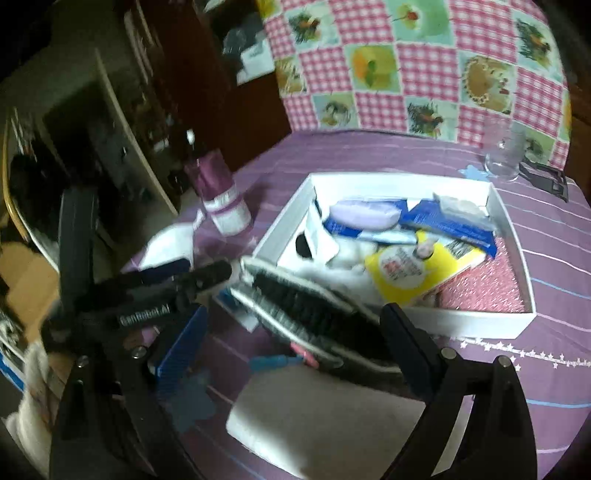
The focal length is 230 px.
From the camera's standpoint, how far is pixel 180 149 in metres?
1.239

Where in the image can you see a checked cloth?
(425, 63)

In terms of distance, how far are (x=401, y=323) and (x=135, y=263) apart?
1.573ft

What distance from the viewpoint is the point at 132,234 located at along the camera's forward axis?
2.068 meters

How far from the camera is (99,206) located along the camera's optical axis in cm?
255.1

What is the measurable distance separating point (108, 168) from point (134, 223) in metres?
1.651

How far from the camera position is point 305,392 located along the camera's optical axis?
0.104 meters

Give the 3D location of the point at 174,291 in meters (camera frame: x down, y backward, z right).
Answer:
(0.030, -0.129, -0.075)

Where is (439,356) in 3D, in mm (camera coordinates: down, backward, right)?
(43, -65, 55)

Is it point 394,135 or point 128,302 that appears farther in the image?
point 394,135

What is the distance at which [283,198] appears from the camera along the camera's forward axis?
15.07 inches

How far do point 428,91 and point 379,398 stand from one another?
508 millimetres

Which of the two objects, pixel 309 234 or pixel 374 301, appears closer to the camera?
pixel 374 301

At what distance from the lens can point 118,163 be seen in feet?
8.548

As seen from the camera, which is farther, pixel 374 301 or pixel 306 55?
pixel 306 55

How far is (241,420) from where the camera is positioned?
0.098m

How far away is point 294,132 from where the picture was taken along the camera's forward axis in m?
0.643

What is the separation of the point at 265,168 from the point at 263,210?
0.630 feet
